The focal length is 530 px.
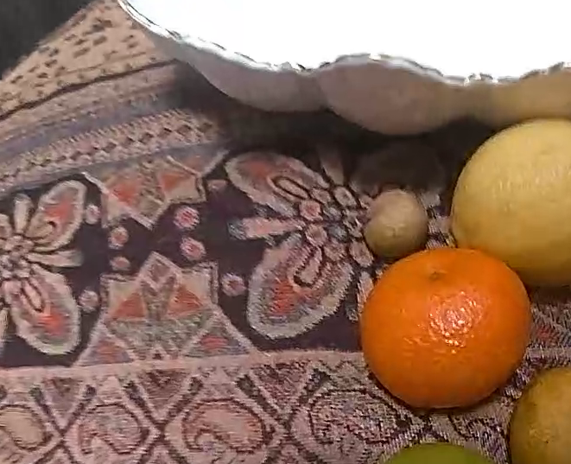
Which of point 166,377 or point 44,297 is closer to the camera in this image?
point 166,377

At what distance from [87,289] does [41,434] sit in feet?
0.190

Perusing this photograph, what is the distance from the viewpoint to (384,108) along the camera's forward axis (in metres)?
0.166

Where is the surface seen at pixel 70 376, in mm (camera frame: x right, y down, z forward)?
(-79, 47, 177)

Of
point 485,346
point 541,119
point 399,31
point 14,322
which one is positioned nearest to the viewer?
point 485,346

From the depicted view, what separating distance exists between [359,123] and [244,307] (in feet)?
0.243

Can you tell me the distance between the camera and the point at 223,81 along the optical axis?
188mm

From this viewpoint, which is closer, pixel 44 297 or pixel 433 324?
pixel 433 324

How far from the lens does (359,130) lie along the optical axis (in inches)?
8.78

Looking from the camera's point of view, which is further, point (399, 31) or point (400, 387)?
point (399, 31)

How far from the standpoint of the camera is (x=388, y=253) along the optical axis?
0.574 feet

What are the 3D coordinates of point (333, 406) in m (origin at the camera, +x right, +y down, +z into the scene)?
(0.014, 0.051, 0.150)

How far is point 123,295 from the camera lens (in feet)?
0.631

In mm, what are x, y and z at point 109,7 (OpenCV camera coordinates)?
(-136, -178, 367)

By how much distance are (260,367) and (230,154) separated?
0.329 ft

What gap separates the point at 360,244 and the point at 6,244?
16.1cm

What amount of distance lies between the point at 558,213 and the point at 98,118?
0.227 m

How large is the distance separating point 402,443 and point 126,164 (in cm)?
17.3

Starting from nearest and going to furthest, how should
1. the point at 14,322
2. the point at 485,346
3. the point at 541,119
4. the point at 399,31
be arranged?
the point at 485,346
the point at 541,119
the point at 14,322
the point at 399,31

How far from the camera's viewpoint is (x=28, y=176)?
25.4cm

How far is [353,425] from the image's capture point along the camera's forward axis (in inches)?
5.71

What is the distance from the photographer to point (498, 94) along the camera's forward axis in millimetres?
153

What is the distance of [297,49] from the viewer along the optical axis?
25.7cm
